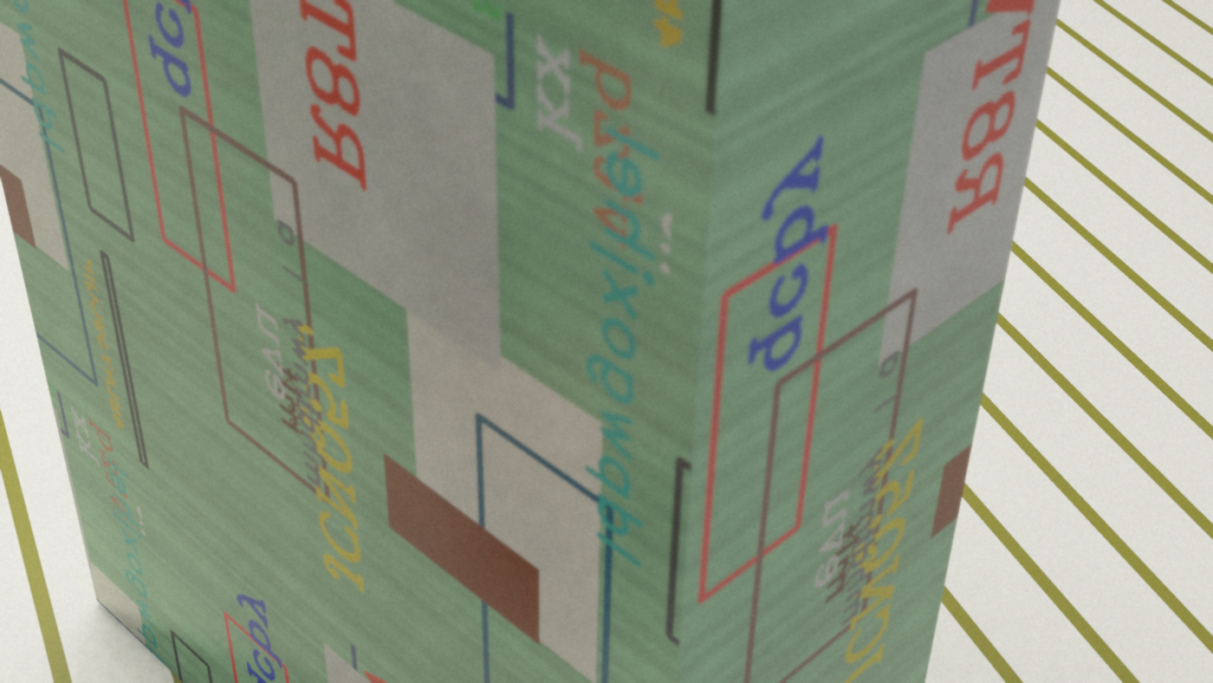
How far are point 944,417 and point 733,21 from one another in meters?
0.089

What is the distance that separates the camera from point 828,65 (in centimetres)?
16.9

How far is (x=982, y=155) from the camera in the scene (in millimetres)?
202

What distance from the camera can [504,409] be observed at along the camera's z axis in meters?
0.208

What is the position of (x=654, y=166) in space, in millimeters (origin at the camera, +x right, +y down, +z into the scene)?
(5, -17, 168)

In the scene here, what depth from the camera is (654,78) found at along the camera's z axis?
163mm

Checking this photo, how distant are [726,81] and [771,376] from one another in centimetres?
4.2

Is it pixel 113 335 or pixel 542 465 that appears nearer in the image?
pixel 542 465

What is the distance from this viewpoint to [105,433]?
12.15 inches

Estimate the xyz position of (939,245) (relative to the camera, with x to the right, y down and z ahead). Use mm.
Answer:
(39, -11, 204)

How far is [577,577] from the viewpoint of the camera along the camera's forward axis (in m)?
0.213

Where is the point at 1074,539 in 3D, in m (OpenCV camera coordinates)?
(0.100, 0.042, 0.375)

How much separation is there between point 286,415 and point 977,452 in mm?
195

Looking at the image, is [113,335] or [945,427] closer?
[945,427]

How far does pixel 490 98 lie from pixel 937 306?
0.207ft

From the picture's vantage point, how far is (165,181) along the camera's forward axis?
0.811 feet

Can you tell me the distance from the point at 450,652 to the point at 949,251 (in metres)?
0.092

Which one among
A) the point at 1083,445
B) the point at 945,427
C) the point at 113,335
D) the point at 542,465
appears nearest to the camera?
the point at 542,465

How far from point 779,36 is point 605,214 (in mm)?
28

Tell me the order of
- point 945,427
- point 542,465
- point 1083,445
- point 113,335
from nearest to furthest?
point 542,465, point 945,427, point 113,335, point 1083,445

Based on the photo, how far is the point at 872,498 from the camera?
223 millimetres

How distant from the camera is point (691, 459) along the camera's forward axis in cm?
18.5
